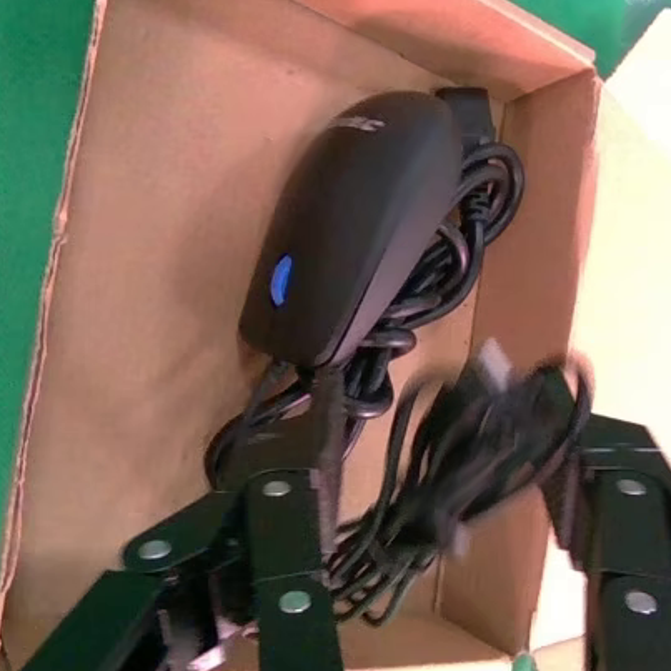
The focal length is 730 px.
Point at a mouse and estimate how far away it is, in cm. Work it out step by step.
Position in the image: (372, 183)
Edge pixels: (272, 357), (427, 94)
Apparent size = √((427 − 272)² + (357 − 94)²) = 305 px
True size ≈ 10.3 cm
Distance from the camera = focal length × true size / apparent size = 730 × 10.3 / 305 = 24.7 cm
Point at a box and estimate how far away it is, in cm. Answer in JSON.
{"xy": [230, 62], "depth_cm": 25.4}
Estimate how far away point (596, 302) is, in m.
0.356
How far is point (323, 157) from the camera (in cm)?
24.2
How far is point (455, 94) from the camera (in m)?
0.294
